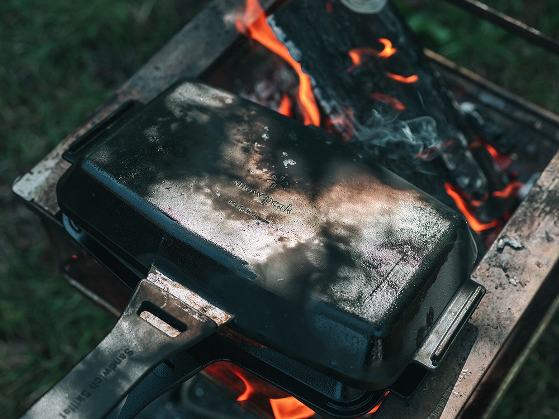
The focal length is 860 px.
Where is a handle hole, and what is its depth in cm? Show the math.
Location: (161, 319)
Edges: (140, 306), (182, 332)
Size in pixels = √((182 − 140)² + (332 − 306)²) = 49 px
Real size ≈ 2.7 cm
Distance from the camera = focal length × real size / size in pixels = 860 × 2.7 / 49 = 47.4 cm
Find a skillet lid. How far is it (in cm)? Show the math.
Location: (275, 229)
Edges: (88, 143), (443, 308)
Size in pixels = √((443 − 88)² + (308 − 143)²) = 391 px
Real size ≈ 22.7 cm
Distance from the camera = focal length × real size / size in pixels = 860 × 22.7 / 391 = 49.9 cm
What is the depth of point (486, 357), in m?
0.533
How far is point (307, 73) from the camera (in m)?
0.630
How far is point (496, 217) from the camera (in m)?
0.665
